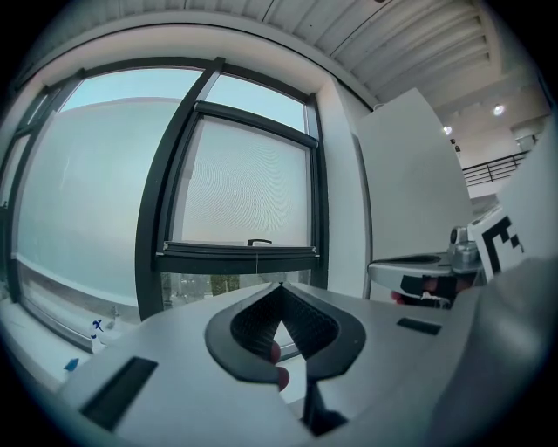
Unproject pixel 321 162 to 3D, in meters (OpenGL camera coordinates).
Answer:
(0.297, 0.408, -0.854)

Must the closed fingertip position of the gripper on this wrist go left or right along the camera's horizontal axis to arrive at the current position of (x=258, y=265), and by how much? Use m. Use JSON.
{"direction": "left", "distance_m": 0.107}

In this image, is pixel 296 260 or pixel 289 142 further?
pixel 289 142

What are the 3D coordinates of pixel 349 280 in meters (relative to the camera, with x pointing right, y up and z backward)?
(0.363, -0.308, -0.599)

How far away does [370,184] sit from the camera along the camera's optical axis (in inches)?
21.40

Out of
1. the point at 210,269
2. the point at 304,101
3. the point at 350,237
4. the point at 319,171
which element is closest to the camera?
the point at 210,269

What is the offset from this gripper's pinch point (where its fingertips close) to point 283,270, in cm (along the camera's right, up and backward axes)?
(1.9, -21.0, -56.9)

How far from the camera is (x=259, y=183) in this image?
0.752 m

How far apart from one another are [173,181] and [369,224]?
0.930m

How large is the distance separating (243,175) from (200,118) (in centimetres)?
45.2

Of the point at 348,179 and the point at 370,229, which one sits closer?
the point at 370,229

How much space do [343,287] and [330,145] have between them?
0.917m

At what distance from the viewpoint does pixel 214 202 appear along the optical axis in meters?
0.629

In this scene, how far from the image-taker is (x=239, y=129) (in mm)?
733

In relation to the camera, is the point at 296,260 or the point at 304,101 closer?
the point at 296,260

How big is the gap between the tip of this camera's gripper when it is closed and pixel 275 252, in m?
0.571

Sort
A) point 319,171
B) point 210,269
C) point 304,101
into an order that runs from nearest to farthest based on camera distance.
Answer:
point 210,269, point 319,171, point 304,101

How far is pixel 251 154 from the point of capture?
2.466 ft

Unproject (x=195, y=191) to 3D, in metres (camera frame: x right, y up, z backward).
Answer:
(-0.417, 0.148, -0.590)

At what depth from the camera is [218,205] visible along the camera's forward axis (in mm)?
636

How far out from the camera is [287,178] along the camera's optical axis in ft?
2.774

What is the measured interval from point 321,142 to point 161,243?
115.0 cm

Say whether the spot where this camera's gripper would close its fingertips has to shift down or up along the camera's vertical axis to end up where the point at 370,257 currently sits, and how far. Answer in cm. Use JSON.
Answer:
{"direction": "down", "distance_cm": 11.5}

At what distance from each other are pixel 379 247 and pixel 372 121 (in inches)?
25.42

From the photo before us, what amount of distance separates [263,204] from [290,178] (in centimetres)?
27.7

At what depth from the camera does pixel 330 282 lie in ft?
2.337

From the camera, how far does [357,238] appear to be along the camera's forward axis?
0.592 metres
